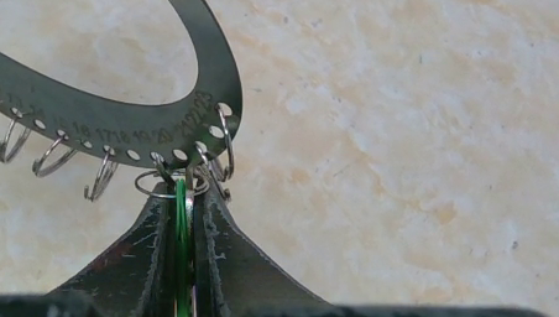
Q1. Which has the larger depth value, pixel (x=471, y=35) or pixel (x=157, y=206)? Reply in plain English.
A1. Of pixel (x=471, y=35) and pixel (x=157, y=206), the one farther from the camera is pixel (x=471, y=35).

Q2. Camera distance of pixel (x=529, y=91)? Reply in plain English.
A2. Along the camera's viewing axis, pixel (x=529, y=91) is 47.5 cm out.

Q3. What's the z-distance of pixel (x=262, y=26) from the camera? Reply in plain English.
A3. Pixel (x=262, y=26) appears at a camera distance of 42.1 cm.

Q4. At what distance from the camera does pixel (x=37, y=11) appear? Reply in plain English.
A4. From the viewpoint of this photo, pixel (x=37, y=11) is 37.1 cm away.

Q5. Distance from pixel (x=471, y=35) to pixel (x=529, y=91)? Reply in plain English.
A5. The direct distance between pixel (x=529, y=91) and pixel (x=471, y=35) works out to 6.6 cm.

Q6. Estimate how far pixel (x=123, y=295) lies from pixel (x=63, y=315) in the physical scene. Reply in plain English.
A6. Pixel (x=63, y=315) and pixel (x=123, y=295) are 4.3 cm apart.

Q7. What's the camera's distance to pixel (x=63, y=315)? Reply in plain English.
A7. Pixel (x=63, y=315) sits 3.2 cm from the camera.

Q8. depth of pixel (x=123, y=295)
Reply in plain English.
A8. From the viewpoint of this photo, pixel (x=123, y=295) is 7.4 cm away.

